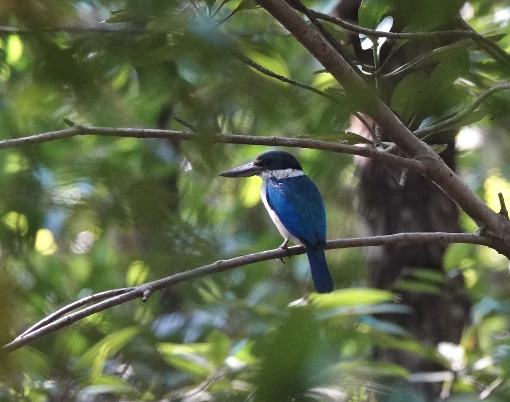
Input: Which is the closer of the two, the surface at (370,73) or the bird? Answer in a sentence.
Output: Between the surface at (370,73) and the bird, the one that comes first in depth is the surface at (370,73).
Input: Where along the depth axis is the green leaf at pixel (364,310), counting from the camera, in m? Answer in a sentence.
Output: The photo places the green leaf at pixel (364,310) at a depth of 0.999 m.
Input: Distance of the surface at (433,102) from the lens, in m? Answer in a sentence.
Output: The range from the camera to the surface at (433,102) is 0.657 m.
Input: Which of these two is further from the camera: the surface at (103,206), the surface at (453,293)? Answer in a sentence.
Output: In terms of distance to the camera, between the surface at (103,206) and the surface at (453,293) the larger belongs to the surface at (453,293).
